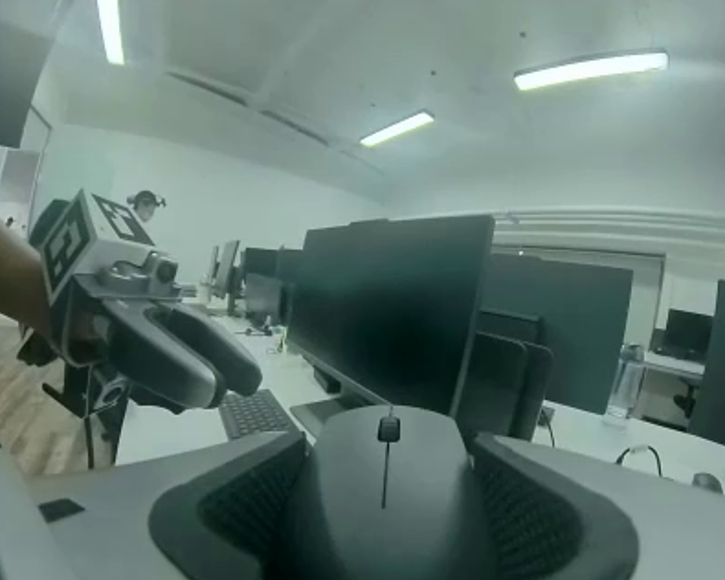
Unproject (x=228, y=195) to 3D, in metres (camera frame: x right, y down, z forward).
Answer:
(-1.848, -1.297, 3.569)

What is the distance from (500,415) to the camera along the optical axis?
0.426m

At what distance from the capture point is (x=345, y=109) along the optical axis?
3.646 metres

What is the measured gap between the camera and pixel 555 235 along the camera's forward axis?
2795 mm

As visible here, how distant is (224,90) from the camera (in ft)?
10.900

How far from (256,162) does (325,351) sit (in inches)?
159.17

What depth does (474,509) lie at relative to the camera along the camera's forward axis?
64 millimetres

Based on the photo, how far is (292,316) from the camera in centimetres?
74.4

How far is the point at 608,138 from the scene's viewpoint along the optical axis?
6.775 ft

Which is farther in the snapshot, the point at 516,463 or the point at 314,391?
the point at 314,391

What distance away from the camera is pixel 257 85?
3.248 meters

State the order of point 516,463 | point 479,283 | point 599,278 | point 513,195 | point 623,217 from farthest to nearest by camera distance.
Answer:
point 513,195, point 623,217, point 599,278, point 479,283, point 516,463

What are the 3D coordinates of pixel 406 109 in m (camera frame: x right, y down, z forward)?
(0.558, -2.472, 3.377)

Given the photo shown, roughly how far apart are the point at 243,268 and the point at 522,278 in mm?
2364

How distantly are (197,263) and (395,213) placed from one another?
3.277m

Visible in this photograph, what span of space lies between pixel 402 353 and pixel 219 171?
4.053 m

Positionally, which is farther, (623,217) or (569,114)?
(569,114)

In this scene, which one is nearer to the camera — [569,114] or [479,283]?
[479,283]

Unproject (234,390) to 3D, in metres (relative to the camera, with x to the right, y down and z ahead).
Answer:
(-0.097, 0.074, 0.193)

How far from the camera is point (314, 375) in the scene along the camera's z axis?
0.842 metres

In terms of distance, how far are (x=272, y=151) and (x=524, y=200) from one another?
3.591 meters

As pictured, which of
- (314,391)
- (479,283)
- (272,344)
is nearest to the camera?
(479,283)

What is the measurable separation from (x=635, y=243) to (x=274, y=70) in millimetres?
4589
